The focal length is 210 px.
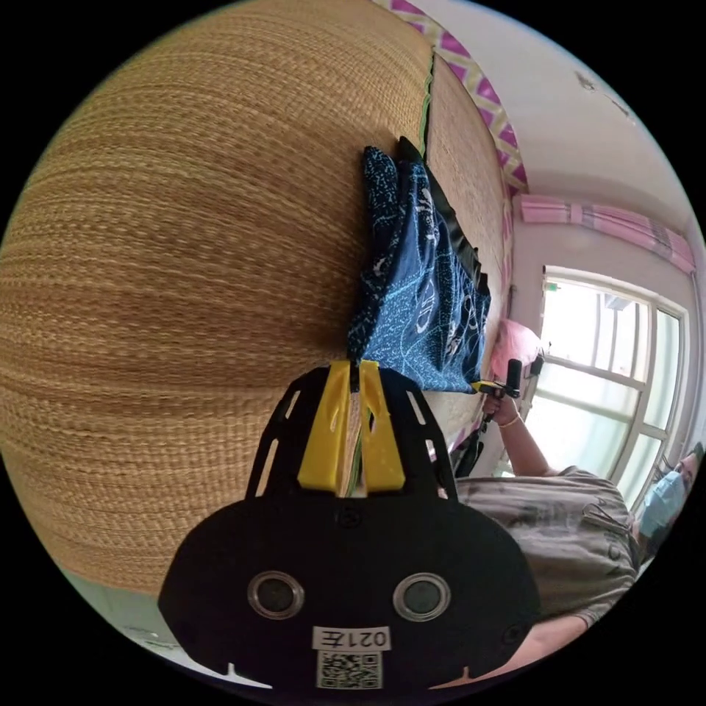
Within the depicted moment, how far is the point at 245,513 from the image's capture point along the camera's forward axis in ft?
0.148

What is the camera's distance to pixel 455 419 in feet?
2.139

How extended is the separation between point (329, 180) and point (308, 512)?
0.228 metres

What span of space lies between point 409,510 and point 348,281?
7.44 inches

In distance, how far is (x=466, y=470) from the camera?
132.4 cm

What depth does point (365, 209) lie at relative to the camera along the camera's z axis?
18.6 centimetres

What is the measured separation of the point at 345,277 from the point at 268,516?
18.9 cm

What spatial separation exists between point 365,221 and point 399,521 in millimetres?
237

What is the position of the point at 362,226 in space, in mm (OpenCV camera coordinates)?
(8, -136, 190)

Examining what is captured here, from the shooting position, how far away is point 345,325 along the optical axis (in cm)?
20.2

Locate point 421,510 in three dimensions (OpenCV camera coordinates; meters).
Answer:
(0.018, 0.042, 0.048)

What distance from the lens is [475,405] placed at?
85.3 cm

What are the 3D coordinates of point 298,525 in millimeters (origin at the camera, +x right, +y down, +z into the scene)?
(-15, 45, 44)

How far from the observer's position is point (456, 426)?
691 mm

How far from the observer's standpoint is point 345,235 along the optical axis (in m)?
0.178

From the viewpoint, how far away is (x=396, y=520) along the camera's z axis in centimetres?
4.6
